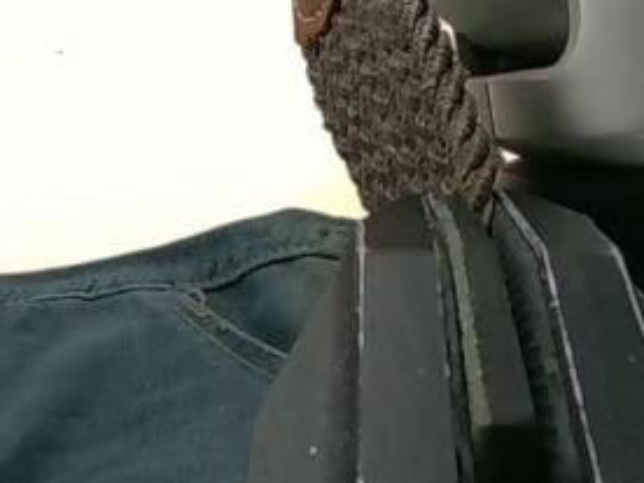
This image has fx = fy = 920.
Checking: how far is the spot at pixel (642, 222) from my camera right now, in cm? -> Estimated at 13.2 cm.
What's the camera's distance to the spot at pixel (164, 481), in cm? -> Approximately 27.0 cm.
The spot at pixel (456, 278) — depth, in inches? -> Around 2.9 in.
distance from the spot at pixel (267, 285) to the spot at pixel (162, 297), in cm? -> Just about 4.0 cm.
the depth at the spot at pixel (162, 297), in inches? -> 13.3 in.
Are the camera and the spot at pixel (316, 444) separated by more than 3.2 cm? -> Yes
